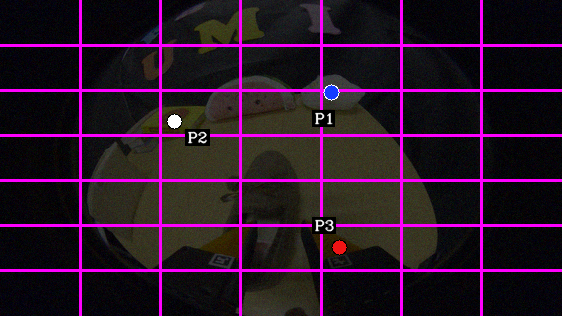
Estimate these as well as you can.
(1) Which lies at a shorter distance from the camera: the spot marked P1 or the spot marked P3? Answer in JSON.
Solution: {"value": "spot marked P3"}
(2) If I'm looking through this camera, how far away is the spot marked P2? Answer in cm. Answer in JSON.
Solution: {"value_cm": 38.5}
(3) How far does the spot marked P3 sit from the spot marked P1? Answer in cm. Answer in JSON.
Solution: {"value_cm": 41.4}
